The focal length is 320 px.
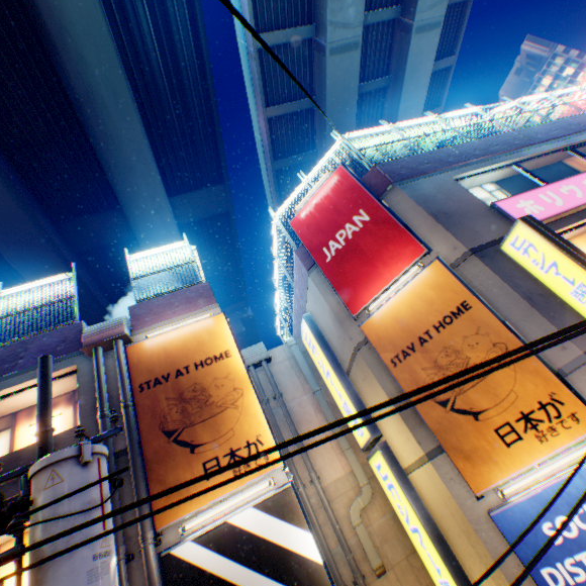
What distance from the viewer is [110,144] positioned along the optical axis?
16.7 m

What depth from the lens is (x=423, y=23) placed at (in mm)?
17461

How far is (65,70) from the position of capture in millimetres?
13924

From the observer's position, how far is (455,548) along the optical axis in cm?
741

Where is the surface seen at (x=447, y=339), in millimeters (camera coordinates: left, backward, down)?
(-3510, -7259, 1061)

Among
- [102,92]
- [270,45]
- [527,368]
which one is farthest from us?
[270,45]

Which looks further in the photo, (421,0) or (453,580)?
(421,0)

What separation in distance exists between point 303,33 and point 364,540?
71.6ft

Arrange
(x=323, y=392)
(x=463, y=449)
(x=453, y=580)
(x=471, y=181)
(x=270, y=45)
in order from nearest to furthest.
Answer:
(x=463, y=449)
(x=453, y=580)
(x=471, y=181)
(x=323, y=392)
(x=270, y=45)

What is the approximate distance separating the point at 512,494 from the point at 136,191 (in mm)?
20975

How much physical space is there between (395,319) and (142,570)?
23.6 feet

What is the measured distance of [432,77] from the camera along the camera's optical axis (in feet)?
73.1

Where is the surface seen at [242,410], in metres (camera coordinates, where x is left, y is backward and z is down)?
(1.16, -7.67, 2.75)

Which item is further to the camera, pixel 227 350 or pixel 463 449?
pixel 227 350

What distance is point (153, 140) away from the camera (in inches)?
744

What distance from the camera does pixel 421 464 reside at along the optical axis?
7584 mm

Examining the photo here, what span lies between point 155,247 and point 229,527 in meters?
19.6

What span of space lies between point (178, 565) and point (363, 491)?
577 centimetres

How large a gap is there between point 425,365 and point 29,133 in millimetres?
20810

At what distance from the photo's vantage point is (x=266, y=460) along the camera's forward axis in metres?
7.04

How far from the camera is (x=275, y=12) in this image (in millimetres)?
15861

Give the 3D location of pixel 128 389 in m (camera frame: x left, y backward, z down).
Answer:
(3.87, -7.84, 2.27)

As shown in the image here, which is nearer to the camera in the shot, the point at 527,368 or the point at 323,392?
the point at 527,368
